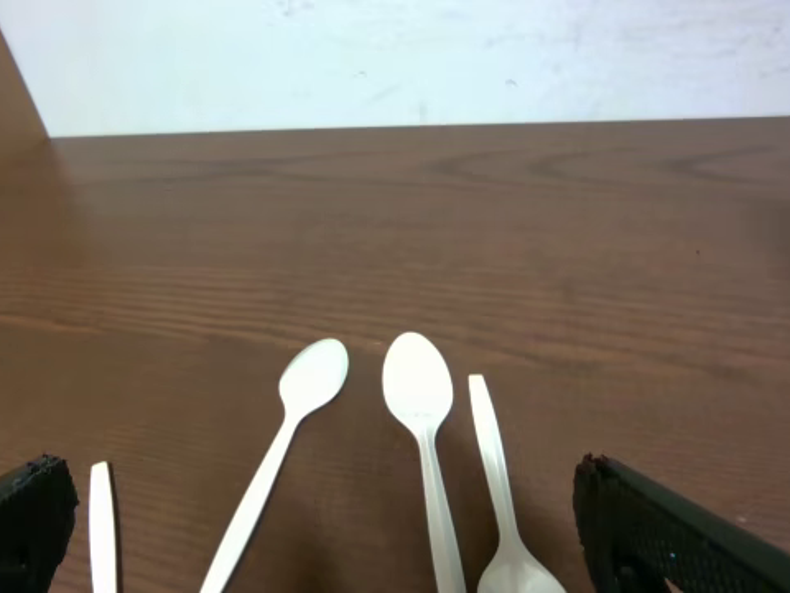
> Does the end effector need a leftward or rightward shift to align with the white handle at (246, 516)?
Left, no doubt.
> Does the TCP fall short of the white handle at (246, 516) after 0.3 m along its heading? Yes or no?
No.
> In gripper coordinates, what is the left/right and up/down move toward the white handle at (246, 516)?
Move the gripper 0.034 m to the left and 0.136 m down.
